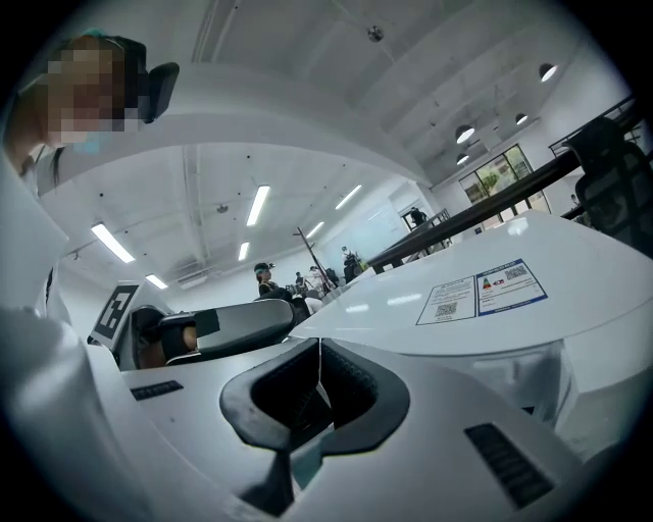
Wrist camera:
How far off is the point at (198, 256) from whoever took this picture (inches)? 143.2
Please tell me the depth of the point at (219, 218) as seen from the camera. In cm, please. 330.3
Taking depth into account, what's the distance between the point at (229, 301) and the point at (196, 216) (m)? 2.887
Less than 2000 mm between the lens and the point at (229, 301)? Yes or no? no
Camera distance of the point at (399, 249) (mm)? 854
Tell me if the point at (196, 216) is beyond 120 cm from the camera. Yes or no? yes
